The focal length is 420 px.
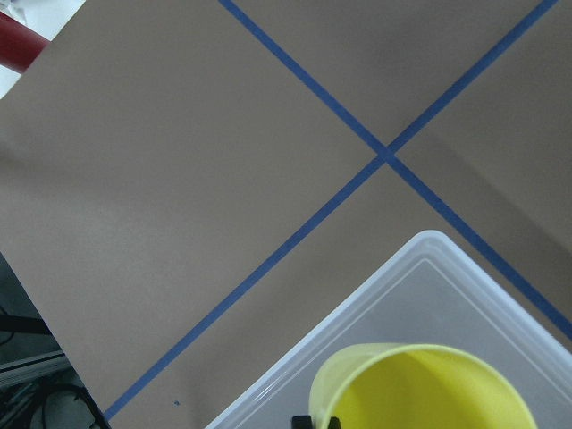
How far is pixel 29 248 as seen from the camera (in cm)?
48.9

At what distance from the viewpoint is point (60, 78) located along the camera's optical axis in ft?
1.649

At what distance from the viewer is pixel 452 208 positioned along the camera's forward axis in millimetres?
361

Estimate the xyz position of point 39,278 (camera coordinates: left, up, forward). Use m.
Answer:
(0.285, -0.071, 0.480)

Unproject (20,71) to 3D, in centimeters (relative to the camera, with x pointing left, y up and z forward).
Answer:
(35.3, 19.4, 54.9)

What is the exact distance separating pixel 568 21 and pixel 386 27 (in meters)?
0.152

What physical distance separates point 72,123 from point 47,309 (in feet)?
0.712

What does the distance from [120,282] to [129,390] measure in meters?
0.112

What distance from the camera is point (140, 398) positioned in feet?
1.402

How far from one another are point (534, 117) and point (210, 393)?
1.269ft

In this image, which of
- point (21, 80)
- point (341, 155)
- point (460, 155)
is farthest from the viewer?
point (21, 80)

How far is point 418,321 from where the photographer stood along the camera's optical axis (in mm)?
358

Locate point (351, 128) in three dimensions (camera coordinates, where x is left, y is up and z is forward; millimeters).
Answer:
(-62, 84, 394)

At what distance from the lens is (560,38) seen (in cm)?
35.0

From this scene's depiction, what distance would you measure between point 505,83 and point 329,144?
16.0cm

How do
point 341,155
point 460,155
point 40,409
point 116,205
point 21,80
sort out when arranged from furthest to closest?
point 40,409 → point 21,80 → point 116,205 → point 341,155 → point 460,155

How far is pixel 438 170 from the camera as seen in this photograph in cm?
36.7

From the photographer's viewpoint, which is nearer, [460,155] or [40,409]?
[460,155]

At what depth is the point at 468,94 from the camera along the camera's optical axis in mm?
367

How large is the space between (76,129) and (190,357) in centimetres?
29.5

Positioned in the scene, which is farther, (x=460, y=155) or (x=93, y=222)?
(x=93, y=222)

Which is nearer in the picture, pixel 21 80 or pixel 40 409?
pixel 21 80

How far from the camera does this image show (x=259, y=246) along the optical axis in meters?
0.408
